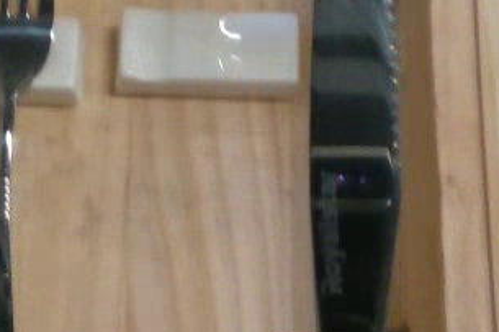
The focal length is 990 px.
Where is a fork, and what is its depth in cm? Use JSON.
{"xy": [8, 40], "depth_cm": 39.7}
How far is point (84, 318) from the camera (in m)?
0.392
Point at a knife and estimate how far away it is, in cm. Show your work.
Position in the image: (354, 108)
Edges: (311, 119), (398, 119)
Apparent size = 398 - 311 = 87 px
Actual size ≈ 1.4 cm
Depth = focal length * actual size / apparent size = 990 * 1.4 / 87 = 15.9 cm
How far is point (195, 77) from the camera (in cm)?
40.1
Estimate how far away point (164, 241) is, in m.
0.400
